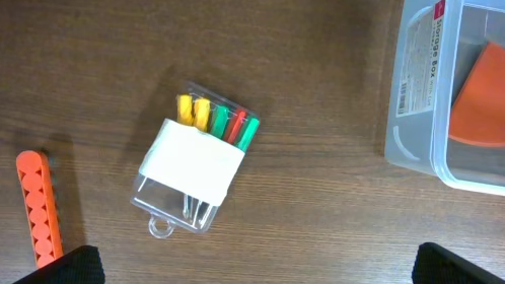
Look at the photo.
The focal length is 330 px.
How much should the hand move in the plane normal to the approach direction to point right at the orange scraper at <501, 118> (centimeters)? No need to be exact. right 23 cm and down 4 cm
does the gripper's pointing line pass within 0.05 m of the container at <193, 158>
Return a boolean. false
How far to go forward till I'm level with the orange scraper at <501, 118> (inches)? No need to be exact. about 9 in
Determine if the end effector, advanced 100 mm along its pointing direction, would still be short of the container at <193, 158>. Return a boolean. true
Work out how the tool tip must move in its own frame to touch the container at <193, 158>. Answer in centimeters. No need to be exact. left 5 cm, down 5 cm and forward 16 cm
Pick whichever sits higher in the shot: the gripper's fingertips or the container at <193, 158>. the container at <193, 158>
